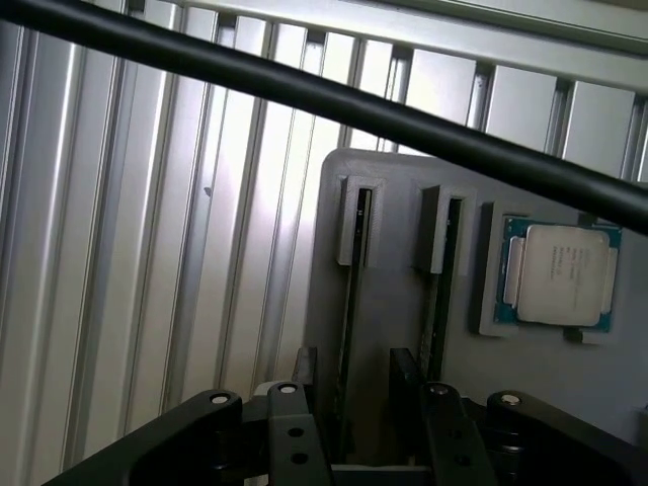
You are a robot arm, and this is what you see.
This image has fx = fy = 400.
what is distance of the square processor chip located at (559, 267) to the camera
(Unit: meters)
0.168 m
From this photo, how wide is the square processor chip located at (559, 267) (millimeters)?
51 mm
